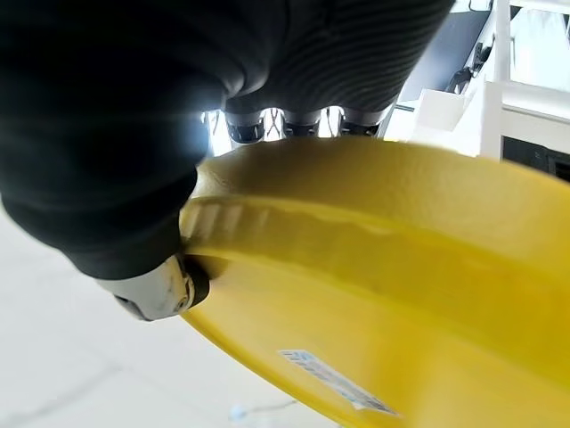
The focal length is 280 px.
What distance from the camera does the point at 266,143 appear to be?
0.100m

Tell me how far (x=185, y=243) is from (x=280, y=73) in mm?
57

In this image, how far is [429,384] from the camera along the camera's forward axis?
0.362 feet

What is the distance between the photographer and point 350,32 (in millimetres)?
64

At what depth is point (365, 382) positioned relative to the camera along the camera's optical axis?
137 millimetres

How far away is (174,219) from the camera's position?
7.3 centimetres

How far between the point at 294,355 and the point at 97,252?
0.370ft

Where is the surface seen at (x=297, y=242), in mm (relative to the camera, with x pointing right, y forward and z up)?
(6, 68, -3)

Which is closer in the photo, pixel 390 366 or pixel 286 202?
pixel 286 202

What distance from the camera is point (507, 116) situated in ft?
1.939

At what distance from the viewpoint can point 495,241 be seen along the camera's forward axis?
60 mm

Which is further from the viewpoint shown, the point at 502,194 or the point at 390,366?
the point at 390,366

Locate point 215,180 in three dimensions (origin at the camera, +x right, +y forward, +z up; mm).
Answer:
(-18, 92, 16)

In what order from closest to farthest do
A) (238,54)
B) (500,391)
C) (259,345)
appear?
(238,54), (500,391), (259,345)

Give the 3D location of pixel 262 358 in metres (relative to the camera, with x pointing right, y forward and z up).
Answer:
(-0.006, 0.189, -0.088)

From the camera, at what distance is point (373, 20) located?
0.060 meters

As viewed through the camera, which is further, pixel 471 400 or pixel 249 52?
pixel 471 400

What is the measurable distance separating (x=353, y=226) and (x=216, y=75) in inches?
1.76

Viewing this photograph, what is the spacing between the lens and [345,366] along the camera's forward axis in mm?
126

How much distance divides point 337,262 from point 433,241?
21mm

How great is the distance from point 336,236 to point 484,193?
37 millimetres

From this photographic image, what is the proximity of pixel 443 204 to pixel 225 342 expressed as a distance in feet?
0.550

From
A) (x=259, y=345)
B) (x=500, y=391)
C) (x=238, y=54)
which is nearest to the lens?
(x=238, y=54)
